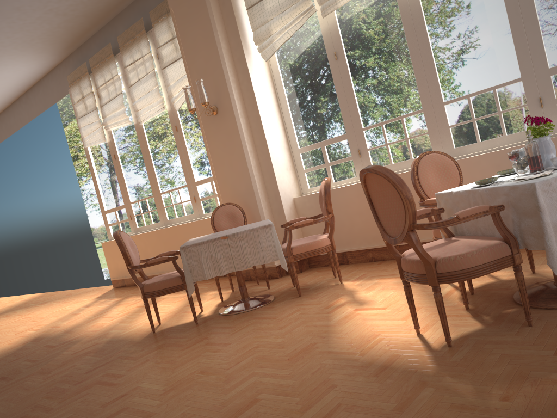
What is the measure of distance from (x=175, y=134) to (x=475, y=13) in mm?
4072

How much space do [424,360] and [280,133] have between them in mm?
3552

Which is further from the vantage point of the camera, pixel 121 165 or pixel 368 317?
pixel 121 165

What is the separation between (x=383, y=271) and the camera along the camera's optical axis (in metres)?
4.28

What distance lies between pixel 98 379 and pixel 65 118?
1239cm

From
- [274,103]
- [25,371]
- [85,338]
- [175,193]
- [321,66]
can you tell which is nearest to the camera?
[25,371]

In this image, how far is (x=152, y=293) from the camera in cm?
403

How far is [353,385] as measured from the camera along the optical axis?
7.03 feet

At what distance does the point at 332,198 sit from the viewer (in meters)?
4.98

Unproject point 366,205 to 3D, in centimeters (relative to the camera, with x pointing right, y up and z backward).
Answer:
(87, 9, -474)

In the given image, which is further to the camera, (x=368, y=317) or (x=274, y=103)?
(x=274, y=103)

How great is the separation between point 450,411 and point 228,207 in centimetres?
370

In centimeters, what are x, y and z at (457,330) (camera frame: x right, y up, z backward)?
(92, -59, -247)

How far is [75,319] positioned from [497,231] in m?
5.19

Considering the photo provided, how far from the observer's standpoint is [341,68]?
4.78 meters

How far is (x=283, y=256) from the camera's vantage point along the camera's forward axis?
12.8ft

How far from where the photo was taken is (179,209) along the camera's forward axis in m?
6.91

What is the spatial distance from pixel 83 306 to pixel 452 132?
546 centimetres

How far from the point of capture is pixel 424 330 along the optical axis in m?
2.60

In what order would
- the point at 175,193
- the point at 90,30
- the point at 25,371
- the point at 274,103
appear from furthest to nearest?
the point at 90,30
the point at 175,193
the point at 274,103
the point at 25,371

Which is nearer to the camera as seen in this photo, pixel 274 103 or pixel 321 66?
pixel 321 66

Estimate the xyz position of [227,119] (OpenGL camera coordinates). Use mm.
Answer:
(-551, 1034, -5229)

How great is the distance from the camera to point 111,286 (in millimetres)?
8597
